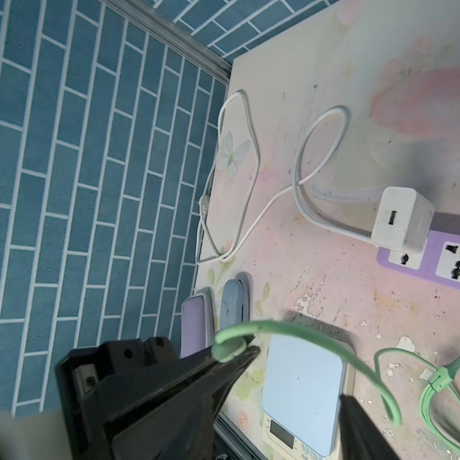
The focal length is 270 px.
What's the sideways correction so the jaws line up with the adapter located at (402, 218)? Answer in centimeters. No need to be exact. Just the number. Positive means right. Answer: 12
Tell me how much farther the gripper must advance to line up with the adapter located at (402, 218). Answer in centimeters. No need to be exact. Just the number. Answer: 18
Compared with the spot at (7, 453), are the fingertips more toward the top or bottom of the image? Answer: top
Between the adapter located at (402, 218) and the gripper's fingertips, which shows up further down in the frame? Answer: the gripper's fingertips
